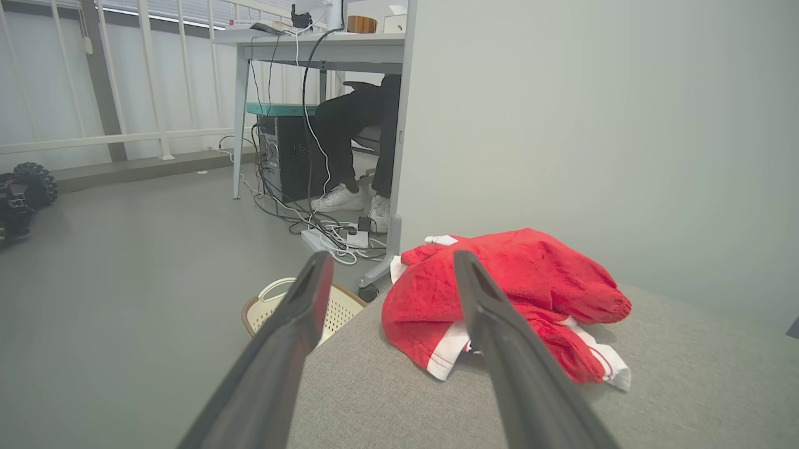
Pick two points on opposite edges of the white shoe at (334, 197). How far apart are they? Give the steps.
Actual size ≈ 24.0 cm
Edge pixels: (315, 198), (362, 196)
Size in the image = √((362 − 315)² + (198 − 196)²) = 47 px
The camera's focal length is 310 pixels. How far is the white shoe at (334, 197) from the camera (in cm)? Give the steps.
Distance from the camera = focal length × actual size / size in the image = 310 × 24.0 / 47 = 158.3 cm
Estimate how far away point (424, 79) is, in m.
0.826
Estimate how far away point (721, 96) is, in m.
0.546
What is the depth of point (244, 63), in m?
1.291
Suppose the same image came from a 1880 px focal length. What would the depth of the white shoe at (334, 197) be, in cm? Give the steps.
Distance from the camera = focal length × actual size / size in the image = 1880 × 24.0 / 47 = 960.0 cm
